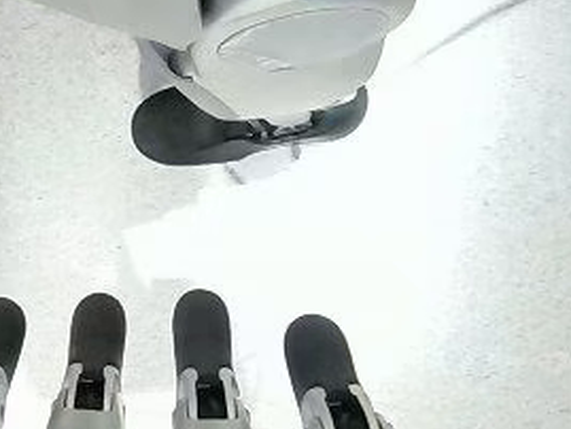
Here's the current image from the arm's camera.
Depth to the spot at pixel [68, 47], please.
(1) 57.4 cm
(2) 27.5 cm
1

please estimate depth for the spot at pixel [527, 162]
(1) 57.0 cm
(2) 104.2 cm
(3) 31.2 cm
1

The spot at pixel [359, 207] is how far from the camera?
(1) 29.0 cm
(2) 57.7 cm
2

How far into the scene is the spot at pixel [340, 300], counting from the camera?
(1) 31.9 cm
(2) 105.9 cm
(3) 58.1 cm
3

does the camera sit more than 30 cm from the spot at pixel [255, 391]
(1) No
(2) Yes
2

